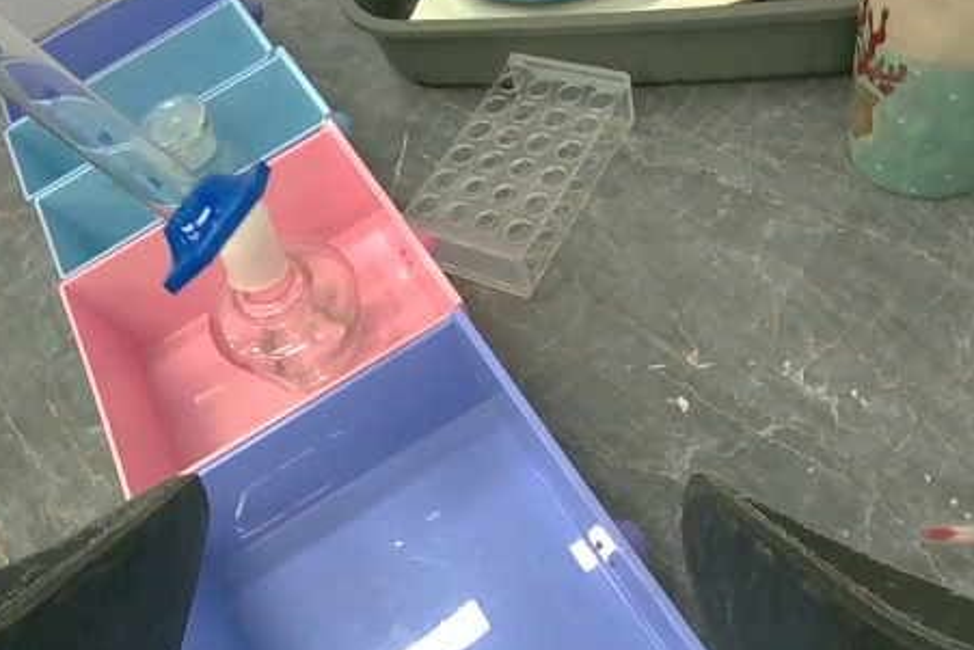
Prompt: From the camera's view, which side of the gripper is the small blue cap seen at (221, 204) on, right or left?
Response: left

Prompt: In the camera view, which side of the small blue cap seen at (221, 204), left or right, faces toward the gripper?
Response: right

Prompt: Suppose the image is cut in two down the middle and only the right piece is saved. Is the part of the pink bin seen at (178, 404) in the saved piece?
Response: no

